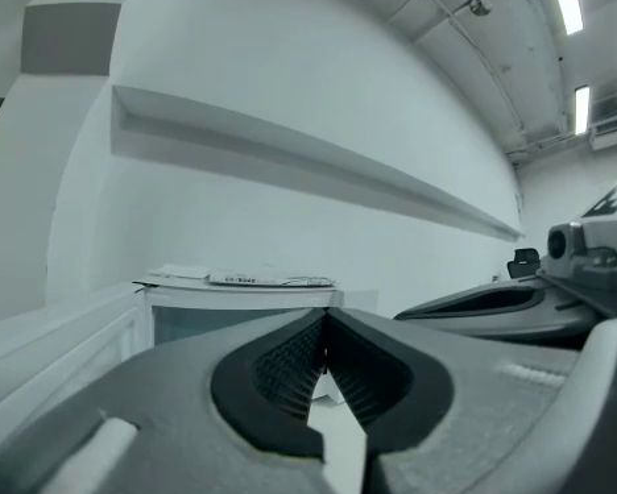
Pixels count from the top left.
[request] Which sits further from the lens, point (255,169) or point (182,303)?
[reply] point (255,169)
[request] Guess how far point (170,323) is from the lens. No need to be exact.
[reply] 47 cm
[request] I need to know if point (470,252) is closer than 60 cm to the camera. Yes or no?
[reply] no
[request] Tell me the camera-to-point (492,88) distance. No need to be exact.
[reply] 132 cm
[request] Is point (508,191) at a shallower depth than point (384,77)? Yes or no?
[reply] no
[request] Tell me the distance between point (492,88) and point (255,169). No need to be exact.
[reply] 293 cm
